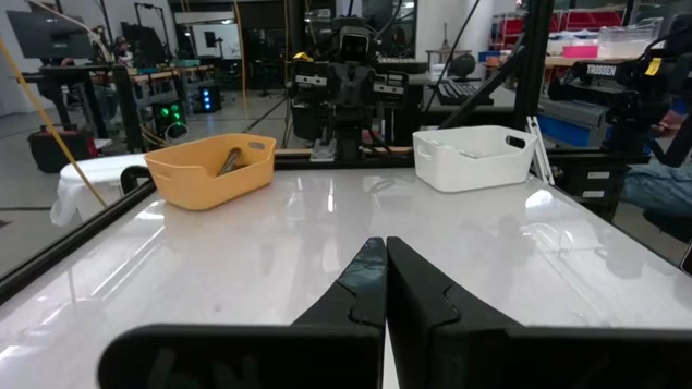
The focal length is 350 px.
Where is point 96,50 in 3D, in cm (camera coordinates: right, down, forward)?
(-198.5, -114.4, 279.9)

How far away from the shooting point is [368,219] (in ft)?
1.778

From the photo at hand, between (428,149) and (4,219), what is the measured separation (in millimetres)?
2772

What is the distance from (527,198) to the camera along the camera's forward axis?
1.937ft

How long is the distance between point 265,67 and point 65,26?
166.6cm

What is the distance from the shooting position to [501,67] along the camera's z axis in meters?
0.714

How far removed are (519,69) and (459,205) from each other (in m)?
0.338

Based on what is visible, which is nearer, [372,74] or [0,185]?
[372,74]

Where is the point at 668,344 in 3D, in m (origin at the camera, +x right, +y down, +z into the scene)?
(0.032, 0.015, 0.034)

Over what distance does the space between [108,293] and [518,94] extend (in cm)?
76.4

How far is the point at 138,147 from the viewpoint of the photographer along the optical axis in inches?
99.75

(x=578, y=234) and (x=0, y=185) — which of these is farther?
(x=0, y=185)

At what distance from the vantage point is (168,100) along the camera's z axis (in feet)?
10.421

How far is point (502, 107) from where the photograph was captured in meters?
0.805

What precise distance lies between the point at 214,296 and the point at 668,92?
0.890 m

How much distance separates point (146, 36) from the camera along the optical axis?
317.9cm

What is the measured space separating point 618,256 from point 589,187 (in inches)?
17.87

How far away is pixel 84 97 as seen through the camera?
9.434 ft

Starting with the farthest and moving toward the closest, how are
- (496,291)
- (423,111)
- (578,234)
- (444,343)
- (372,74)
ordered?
(423,111), (372,74), (578,234), (496,291), (444,343)

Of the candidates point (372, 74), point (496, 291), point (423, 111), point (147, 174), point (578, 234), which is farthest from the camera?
point (423, 111)

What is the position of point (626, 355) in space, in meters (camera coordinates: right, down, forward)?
(0.028, 0.016, 0.035)

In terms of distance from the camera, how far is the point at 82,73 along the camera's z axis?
9.100 feet
